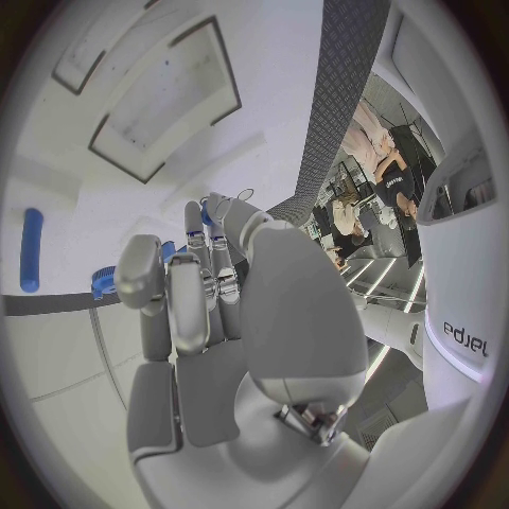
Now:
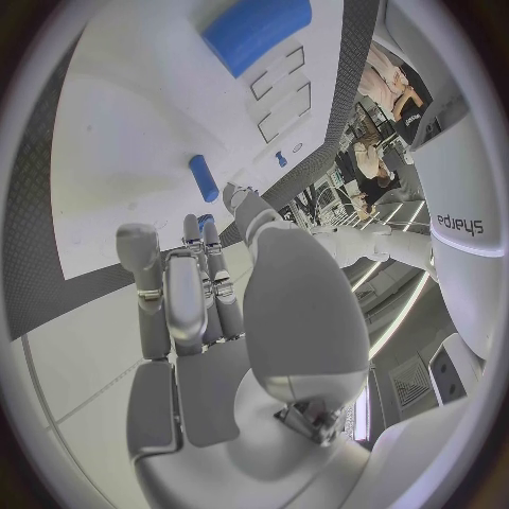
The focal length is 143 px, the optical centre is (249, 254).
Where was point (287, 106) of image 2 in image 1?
[220, 148]
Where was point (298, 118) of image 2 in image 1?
[246, 167]
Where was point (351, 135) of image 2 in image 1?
[331, 192]
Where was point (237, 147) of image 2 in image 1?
[145, 204]
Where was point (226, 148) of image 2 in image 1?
[127, 205]
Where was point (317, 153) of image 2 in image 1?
[285, 211]
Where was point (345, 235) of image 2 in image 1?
hidden
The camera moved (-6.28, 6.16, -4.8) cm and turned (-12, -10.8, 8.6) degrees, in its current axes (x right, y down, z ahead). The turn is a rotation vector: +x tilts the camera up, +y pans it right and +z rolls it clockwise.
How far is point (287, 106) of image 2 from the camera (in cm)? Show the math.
Same point in image 1: (220, 148)
Lens distortion: too large to triangulate
Depth ≈ 13.5 cm
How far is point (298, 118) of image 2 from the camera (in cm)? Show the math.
Same point in image 1: (246, 167)
Lens distortion: too large to triangulate
Depth ≈ 16.4 cm
